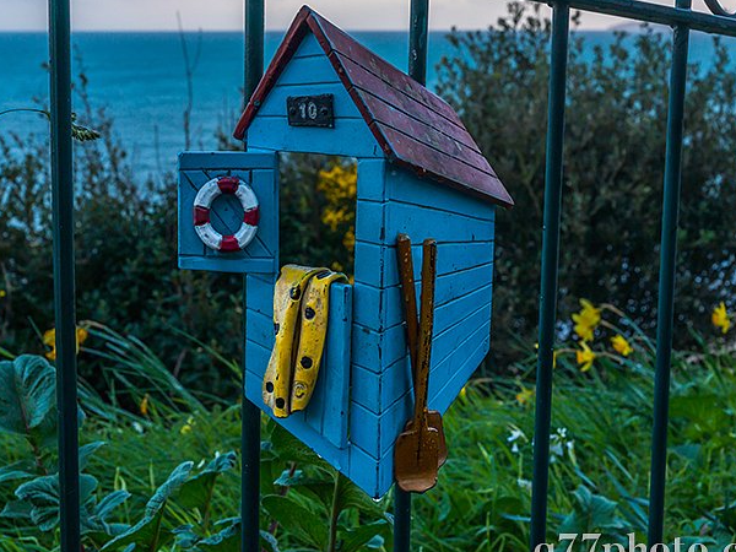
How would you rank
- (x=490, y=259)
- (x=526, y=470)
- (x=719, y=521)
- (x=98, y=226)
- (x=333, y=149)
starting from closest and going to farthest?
(x=333, y=149), (x=490, y=259), (x=719, y=521), (x=526, y=470), (x=98, y=226)

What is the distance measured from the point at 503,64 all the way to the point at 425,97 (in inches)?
161

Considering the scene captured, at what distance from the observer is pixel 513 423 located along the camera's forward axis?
9.18 feet

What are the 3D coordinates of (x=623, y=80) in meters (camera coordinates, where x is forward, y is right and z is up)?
(4.82, 1.29, 0.99)

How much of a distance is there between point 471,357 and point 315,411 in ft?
1.12

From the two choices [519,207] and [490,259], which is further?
[519,207]

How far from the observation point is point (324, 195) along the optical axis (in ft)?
15.0

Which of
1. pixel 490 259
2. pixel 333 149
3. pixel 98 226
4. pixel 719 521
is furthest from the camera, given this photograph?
pixel 98 226

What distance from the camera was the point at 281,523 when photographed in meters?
1.36

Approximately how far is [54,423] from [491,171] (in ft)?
2.78

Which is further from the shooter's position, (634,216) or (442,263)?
(634,216)

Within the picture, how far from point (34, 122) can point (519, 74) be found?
13102 millimetres

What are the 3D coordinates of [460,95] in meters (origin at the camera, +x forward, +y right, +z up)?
(4.75, 0.46, 0.90)

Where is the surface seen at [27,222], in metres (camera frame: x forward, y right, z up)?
(4.52, -1.62, 0.25)

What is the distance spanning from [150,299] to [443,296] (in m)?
3.39

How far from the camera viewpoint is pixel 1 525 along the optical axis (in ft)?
7.28

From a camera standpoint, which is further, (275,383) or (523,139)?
(523,139)

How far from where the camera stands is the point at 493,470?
2355mm

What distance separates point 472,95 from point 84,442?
9.84 feet

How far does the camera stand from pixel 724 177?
4.71 m

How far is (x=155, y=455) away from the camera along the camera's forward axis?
2.52m

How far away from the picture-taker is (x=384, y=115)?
85 cm

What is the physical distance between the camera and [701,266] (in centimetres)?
477
